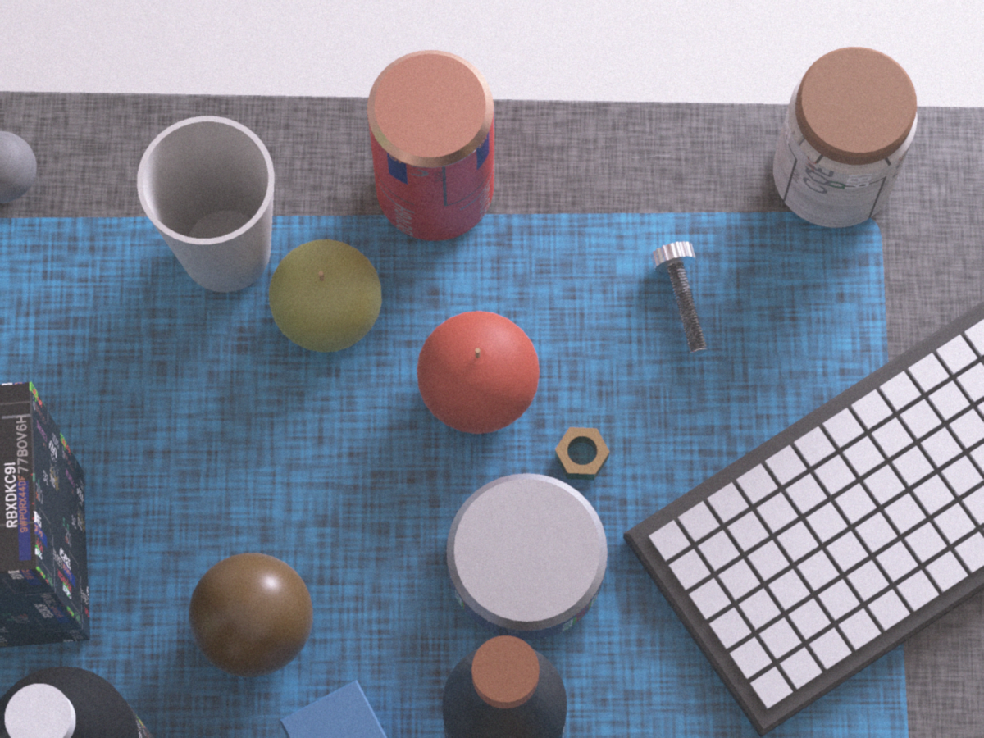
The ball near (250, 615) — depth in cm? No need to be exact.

About 137cm

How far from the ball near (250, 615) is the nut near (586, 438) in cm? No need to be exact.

About 21cm

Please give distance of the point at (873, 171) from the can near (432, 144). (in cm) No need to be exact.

About 24cm

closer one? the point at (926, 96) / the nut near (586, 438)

The nut near (586, 438)

